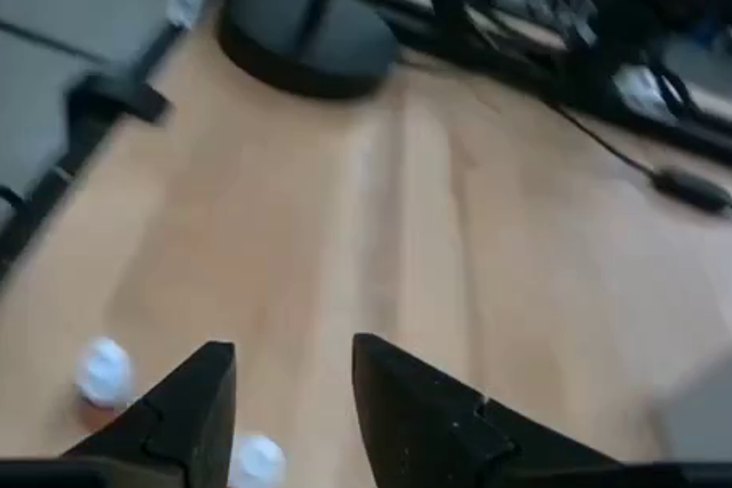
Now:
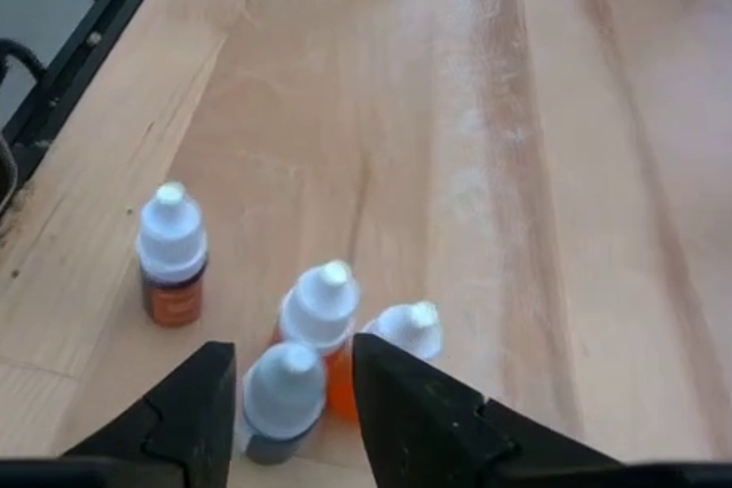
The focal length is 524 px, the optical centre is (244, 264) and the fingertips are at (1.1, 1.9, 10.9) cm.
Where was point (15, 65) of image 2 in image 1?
out of view
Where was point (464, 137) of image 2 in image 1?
[341, 289]
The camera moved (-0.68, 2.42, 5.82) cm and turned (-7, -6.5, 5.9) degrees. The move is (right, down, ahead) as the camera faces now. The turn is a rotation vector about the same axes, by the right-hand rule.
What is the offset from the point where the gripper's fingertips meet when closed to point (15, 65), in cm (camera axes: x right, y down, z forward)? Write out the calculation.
Match in image 1: out of view, so can't triangulate
Estimated depth ≈ 20.8 cm
Right of the camera = (x - centre x) * depth / focal length = (15 - 244) * 20.8 / 524 = -9.1 cm
Down from the camera = (y - centre y) * depth / focal length = (65 - 264) * 20.8 / 524 = -7.9 cm
Offset = (right, down, depth) - fingertips = (-9.1, -7.9, 20.8) - (1.1, 1.9, 10.9) = (-10.2, -9.8, 9.9) cm
Between the fingers? no
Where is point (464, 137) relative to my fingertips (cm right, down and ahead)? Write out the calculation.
Match in image 1: (341, 289)
Lens distortion: small
Without the rotation = (341, 289) rotated by (7, 6.5, -5.9) degrees = (403, 211)
Shift in y = 211 - 137 = 74 px
Pixels from centre = 211 - 264 = -53 px
Depth = (focal length * move down - pixels from centre * move ahead) / shift = (524 * 2.42 - (-53) * 5.82) / 74 = (1268.08 - (-308.46)) / 74 = 1576.54 / 74 = 21.3 cm
Right of the camera = (x - centre x) * depth / focal length = (464 - 244) * 21.3 / 524 = 8.9 cm
Down from the camera = (y - centre y) * depth / focal length = (137 - 264) * 21.3 / 524 = -5.2 cm
Offset = (right, down, depth) - fingertips = (8.9, -5.2, 21.3) - (1.1, 1.9, 10.9) = (7.8, -7.1, 10.4) cm
Between the fingers? no
